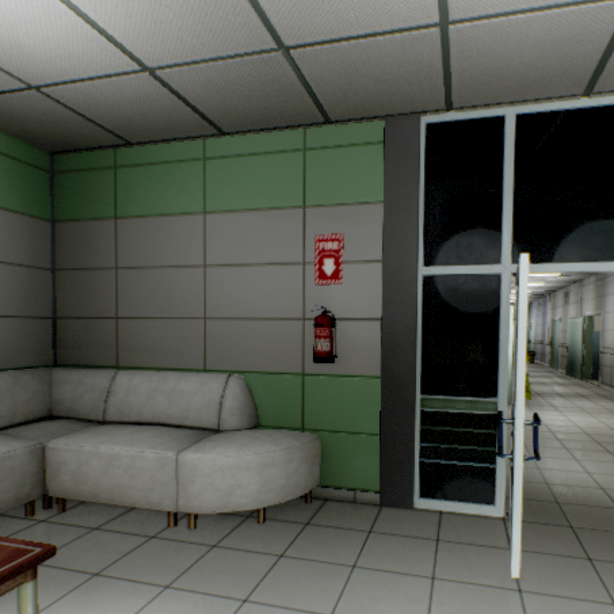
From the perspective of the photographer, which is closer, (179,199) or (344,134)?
(344,134)

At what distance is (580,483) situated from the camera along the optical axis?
394cm

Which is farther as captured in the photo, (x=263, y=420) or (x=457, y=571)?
(x=263, y=420)

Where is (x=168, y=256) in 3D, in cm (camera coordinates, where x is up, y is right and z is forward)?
(46, -131, 446)

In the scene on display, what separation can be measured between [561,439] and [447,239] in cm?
401

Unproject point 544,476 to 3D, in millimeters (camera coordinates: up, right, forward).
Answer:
(-1785, 2501, 4165)

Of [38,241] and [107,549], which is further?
[38,241]

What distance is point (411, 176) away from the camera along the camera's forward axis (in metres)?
3.65

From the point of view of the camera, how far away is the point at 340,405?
3.77 metres

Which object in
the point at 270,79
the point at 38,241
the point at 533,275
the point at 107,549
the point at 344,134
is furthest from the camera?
the point at 533,275

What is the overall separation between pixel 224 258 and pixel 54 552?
2769mm

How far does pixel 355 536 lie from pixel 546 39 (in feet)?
11.5

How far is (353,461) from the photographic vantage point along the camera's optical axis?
3701 millimetres

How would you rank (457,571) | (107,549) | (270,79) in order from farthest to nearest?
(270,79) → (107,549) → (457,571)

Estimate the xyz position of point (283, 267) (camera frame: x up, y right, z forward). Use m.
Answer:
(0.34, -0.19, 4.03)

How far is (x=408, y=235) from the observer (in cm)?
363

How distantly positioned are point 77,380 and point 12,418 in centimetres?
60

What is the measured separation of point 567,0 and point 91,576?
4.26 meters

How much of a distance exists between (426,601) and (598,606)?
95 cm

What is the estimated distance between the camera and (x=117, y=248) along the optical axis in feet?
15.3

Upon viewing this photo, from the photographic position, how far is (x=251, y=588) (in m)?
2.43

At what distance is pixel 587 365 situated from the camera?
42.2 ft

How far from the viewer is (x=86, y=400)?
14.3ft
